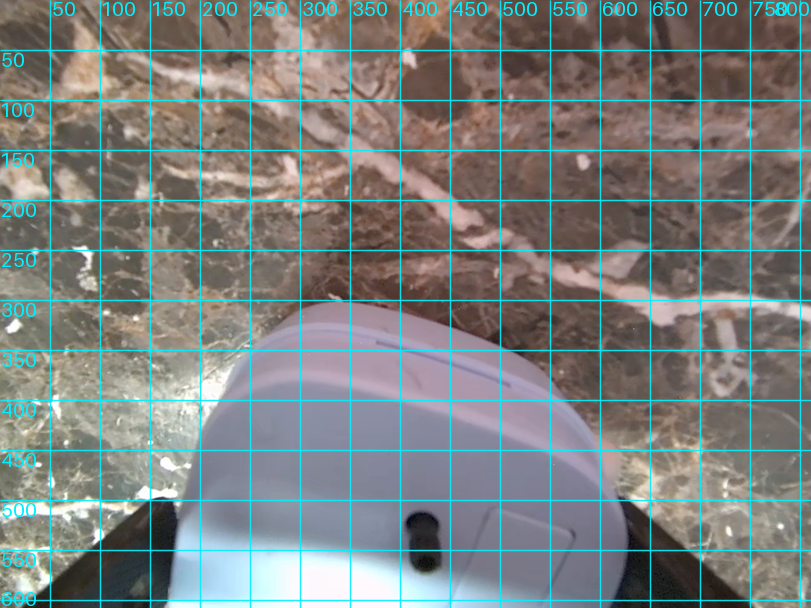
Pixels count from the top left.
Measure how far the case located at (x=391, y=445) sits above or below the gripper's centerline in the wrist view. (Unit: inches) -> 1.1in up
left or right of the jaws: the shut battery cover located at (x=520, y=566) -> Right
